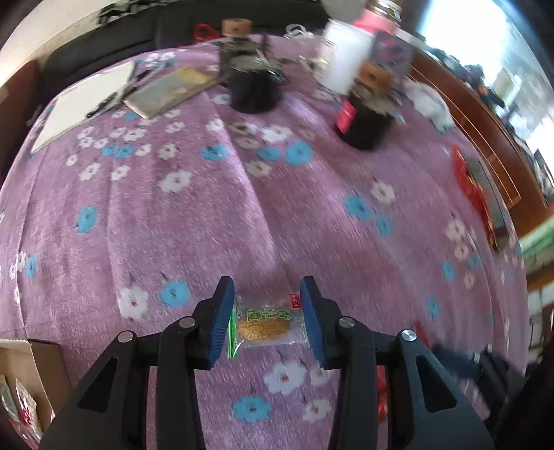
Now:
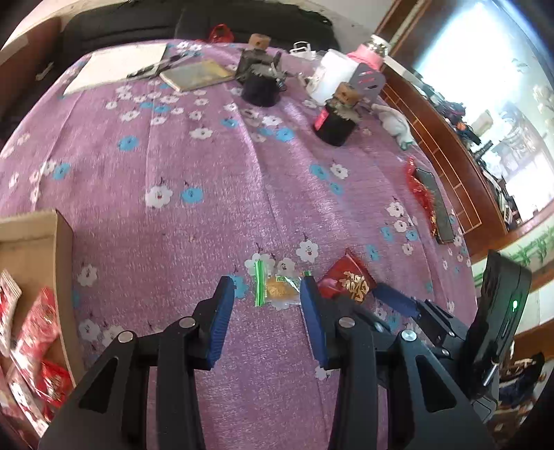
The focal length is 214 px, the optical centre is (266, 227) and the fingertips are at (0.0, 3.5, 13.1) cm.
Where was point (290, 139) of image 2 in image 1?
[308, 159]
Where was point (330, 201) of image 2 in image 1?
[378, 255]
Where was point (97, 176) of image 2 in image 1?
[63, 272]
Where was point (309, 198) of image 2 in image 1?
[348, 257]
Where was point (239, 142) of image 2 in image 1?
[231, 185]
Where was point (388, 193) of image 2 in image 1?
[445, 208]
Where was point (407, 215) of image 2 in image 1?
[467, 233]
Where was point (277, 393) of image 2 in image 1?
out of view
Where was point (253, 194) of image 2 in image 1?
[265, 275]
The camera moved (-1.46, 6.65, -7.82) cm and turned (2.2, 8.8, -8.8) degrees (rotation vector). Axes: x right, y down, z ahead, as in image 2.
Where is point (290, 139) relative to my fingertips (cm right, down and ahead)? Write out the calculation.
Match in image 1: (308, 159)
Lens distortion: too large to triangulate
Estimated depth ≈ 25.7 cm
Right of the camera ≈ 3.1 cm
Down from the camera ≈ -11.2 cm
From the fingertips = (right, down, depth) - fingertips = (3.1, -11.2, 25.7) - (0.0, 3.5, 13.1) = (3.1, -14.7, 12.6) cm
Would closing now pinch that exact spot? no
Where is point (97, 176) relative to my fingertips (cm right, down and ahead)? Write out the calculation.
Match in image 1: (63, 272)
Lens distortion: too large to triangulate
Estimated depth ≈ 16.2 cm
Right of the camera ≈ -17.1 cm
Down from the camera ≈ -5.1 cm
From the fingertips = (right, down, depth) - fingertips = (-17.1, -5.1, 16.2) - (0.0, 3.5, 13.1) = (-17.1, -8.6, 3.1) cm
Would closing now pinch that exact spot? no
